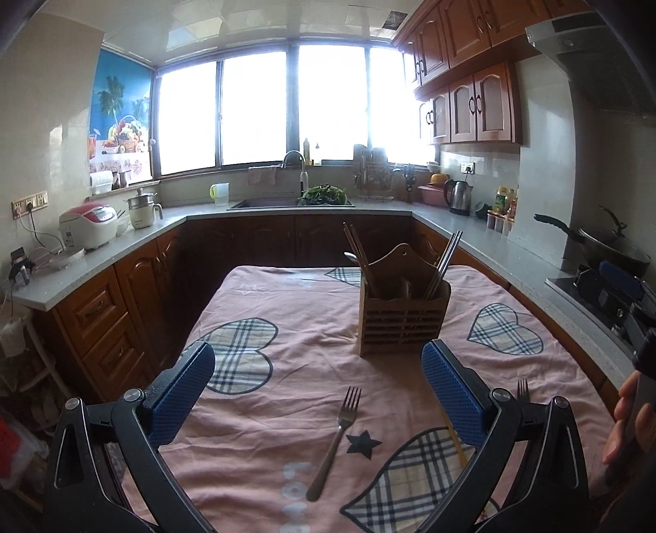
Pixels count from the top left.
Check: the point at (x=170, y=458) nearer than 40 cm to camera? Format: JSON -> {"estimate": true}
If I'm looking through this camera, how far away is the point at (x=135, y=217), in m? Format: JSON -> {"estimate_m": 1.148}
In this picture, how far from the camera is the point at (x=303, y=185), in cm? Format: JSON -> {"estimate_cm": 176.9}
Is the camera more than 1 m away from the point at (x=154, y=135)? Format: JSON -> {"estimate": true}
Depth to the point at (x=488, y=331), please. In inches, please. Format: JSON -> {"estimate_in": 17.5}
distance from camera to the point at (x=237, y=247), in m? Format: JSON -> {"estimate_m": 1.516}
